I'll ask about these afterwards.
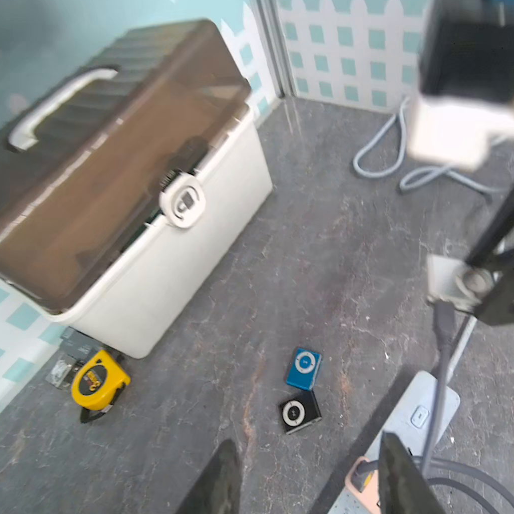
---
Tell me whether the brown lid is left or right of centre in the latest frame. Left
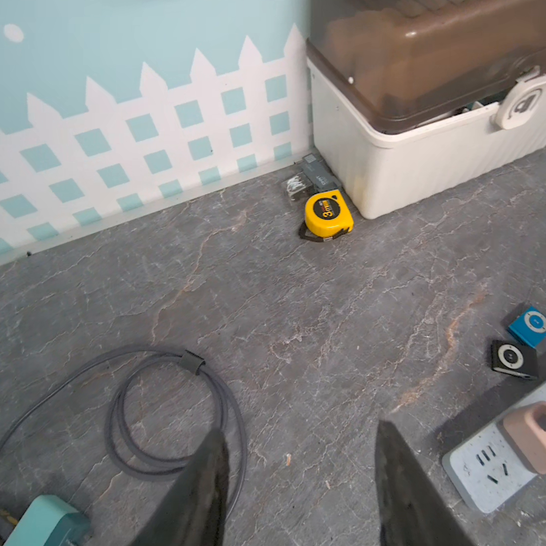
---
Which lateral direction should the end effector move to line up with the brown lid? Right
